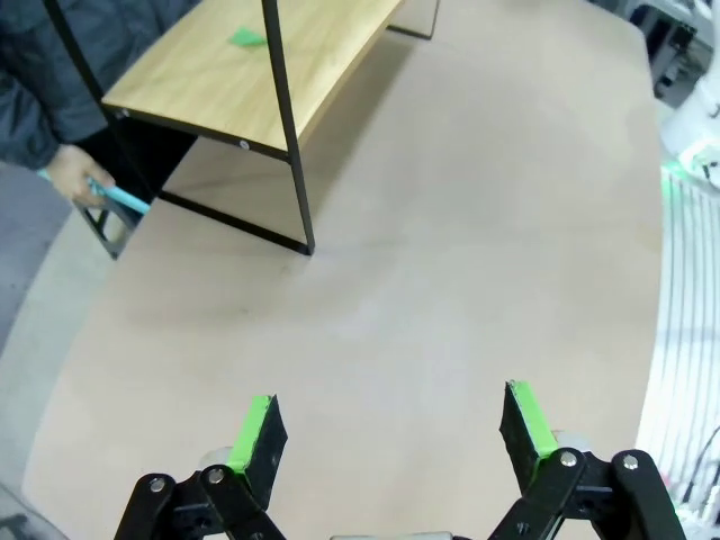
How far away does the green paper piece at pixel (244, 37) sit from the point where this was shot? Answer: 30.7cm
